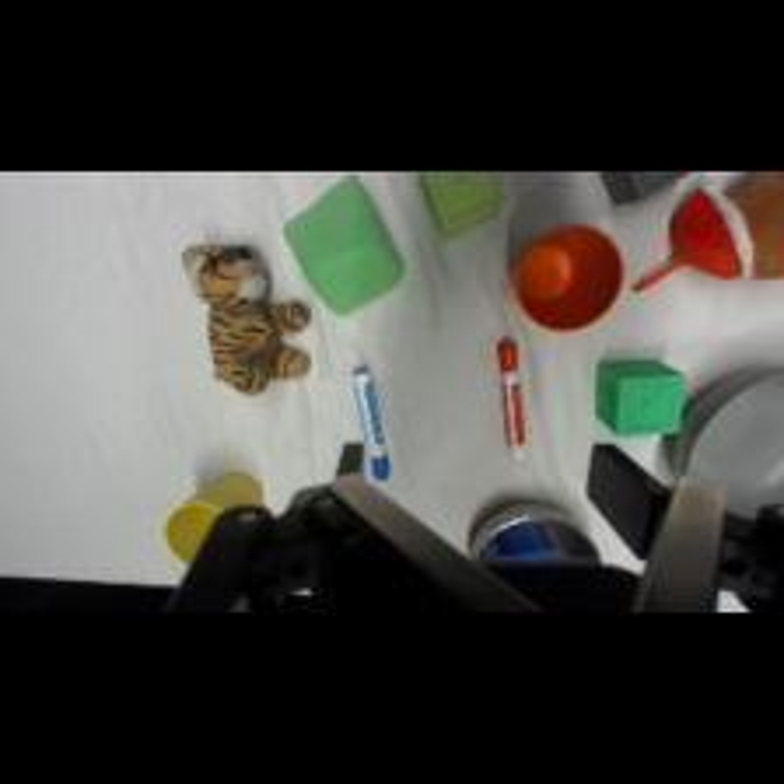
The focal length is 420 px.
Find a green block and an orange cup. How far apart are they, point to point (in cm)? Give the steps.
Green block: pixel (341, 243), depth ≈ 35.5 cm
Orange cup: pixel (568, 278), depth ≈ 39.0 cm
Gap in the image plane ≈ 20.6 cm
Depth gap = 39.0 - 35.5 = 3.5 cm
Distance = √(gap in the image plane² + depth gap²) = √(20.6² + 3.5²) = 20.9 cm
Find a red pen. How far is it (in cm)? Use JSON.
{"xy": [509, 351], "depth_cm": 40.6}
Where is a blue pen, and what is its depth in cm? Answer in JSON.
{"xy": [362, 383], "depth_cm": 42.3}
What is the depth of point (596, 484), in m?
0.141
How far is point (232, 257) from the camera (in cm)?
36.9
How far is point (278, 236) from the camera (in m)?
0.400
